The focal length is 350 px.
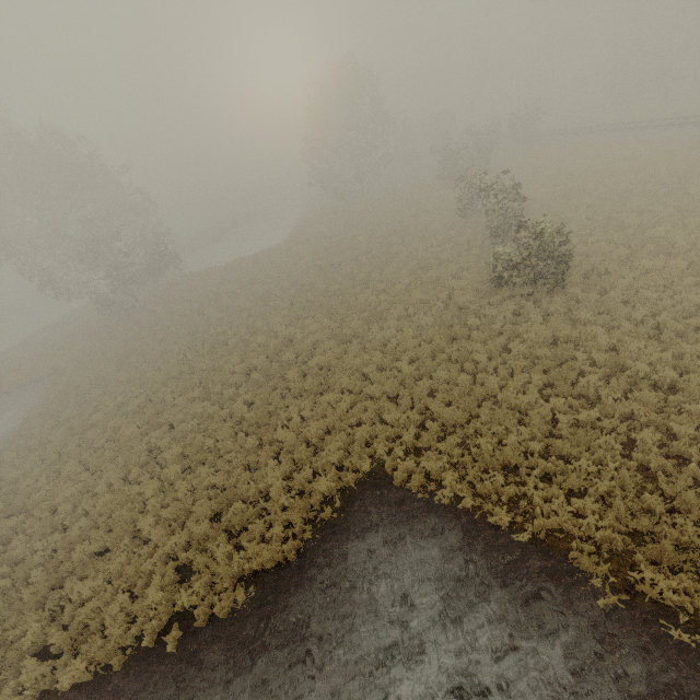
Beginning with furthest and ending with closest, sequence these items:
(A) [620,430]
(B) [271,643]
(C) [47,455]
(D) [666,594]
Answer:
(C) [47,455] → (A) [620,430] → (B) [271,643] → (D) [666,594]

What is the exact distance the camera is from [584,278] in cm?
1512

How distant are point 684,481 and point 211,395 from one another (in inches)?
640

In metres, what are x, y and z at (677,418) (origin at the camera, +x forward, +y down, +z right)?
(8.48, 1.66, 7.94)

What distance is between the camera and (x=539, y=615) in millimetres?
6688

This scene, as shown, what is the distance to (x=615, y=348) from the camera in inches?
447

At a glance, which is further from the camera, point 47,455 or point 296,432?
point 47,455

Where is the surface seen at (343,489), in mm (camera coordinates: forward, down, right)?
(10406, 4146, -179)

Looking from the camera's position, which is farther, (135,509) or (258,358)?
(258,358)

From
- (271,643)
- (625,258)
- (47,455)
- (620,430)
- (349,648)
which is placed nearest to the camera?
(349,648)

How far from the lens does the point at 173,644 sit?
27.3ft

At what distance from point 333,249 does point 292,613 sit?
90.3 feet

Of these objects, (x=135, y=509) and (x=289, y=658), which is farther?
(x=135, y=509)

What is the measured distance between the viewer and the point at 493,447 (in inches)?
386

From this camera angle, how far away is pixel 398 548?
28.1 feet

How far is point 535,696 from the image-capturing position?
5.91 metres

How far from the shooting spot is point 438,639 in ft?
22.8

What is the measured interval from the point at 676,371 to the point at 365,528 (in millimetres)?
9424

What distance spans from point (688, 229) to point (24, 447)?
3422 cm
